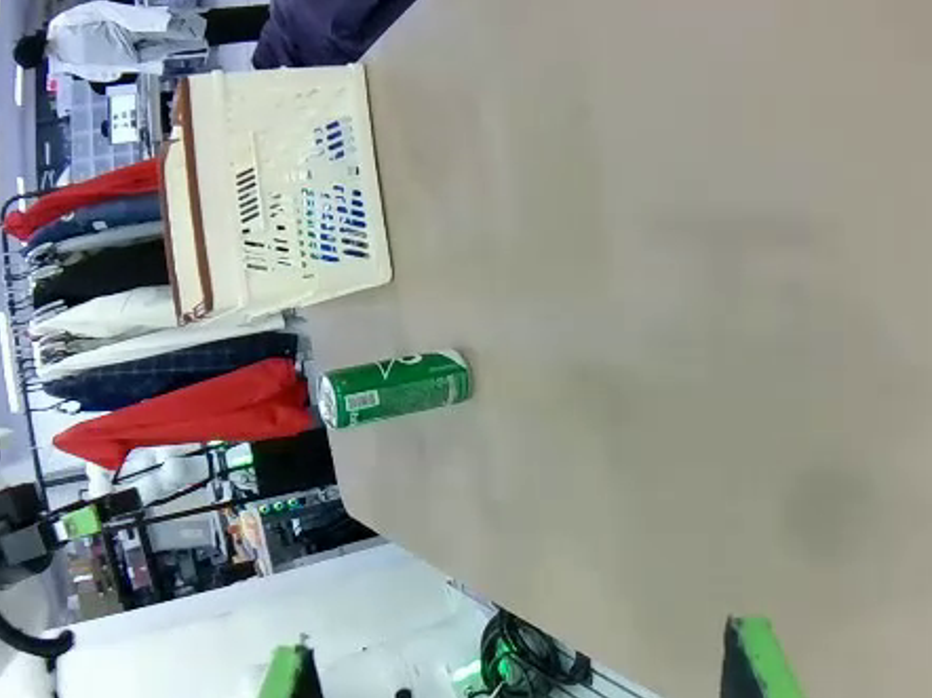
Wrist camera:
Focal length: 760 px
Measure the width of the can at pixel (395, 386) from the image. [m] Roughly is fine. 0.05 m
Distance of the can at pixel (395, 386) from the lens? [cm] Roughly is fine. 64 cm
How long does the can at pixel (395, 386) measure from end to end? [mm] 141 mm
